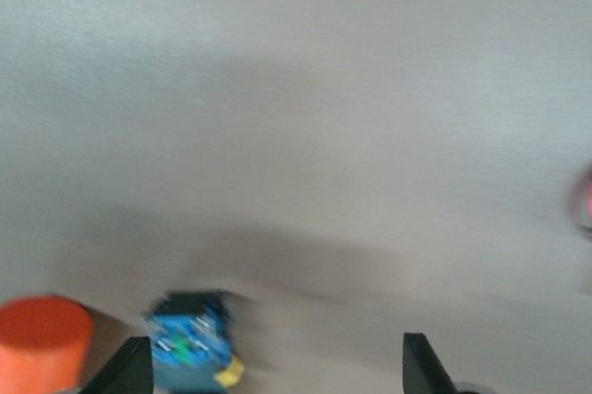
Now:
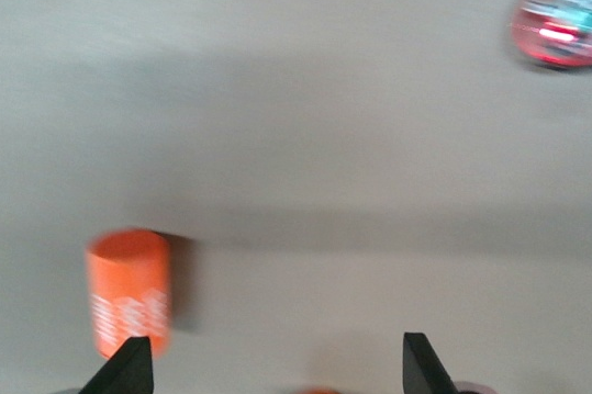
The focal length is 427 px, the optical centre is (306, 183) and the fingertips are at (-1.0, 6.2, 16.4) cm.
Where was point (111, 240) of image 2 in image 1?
[24, 312]
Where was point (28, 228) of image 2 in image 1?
out of view
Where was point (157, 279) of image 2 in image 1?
[68, 376]
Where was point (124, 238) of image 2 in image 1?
[41, 312]
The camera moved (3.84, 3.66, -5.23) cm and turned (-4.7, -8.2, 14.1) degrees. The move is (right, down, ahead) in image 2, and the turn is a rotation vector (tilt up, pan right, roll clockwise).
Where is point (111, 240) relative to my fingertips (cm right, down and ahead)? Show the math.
In image 1: (24, 312)
Lens distortion: small
Corrected for the turn = (24, 312) rotated by (4.7, 8.2, -14.1) degrees = (141, 318)
Shift in y = 318 − 240 = 78 px
Pixels from centre = 318 − 183 = 135 px
Depth = (focal length × move down − pixels from centre × move ahead) / shift = (427 × 3.66 − 135 × (-5.23)) / 78 = (1562.82 − (-706.05)) / 78 = 2268.87 / 78 = 29.1 cm
Right of the camera = (x − centre x) × depth / focal length = (111 − 306) × 29.1 / 427 = -13.3 cm
Down from the camera = (y − centre y) × depth / focal length = (240 − 183) × 29.1 / 427 = 3.9 cm
From the fingertips = (right, down, depth) − fingertips = (-13.3, 3.9, 29.1) − (-1.0, 6.2, 16.4) = (-12.3, -2.3, 12.7) cm
Would closing now pinch that exact spot? no
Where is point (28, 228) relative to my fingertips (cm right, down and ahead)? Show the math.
In image 1: out of view, so can't triangulate
Estimated depth ≈ 31.6 cm
Right of the camera ≈ -20.9 cm
Down from the camera ≈ 3.4 cm
From the fingertips = (right, down, depth) − fingertips = (-20.9, 3.4, 31.6) − (-1.0, 6.2, 16.4) = (-19.9, -2.8, 15.2) cm
Would closing now pinch that exact spot? no
